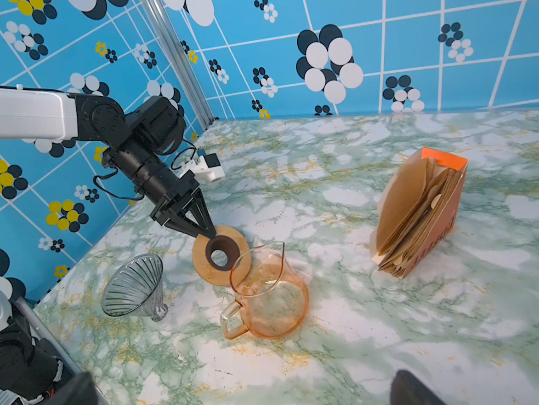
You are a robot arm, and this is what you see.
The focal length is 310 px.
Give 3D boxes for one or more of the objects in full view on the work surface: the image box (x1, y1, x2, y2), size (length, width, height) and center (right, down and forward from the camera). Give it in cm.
- orange glass mug: [221, 242, 309, 340]; [13.4, 12.6, 8.0]; [-2.0, 10.5, 45.1] cm

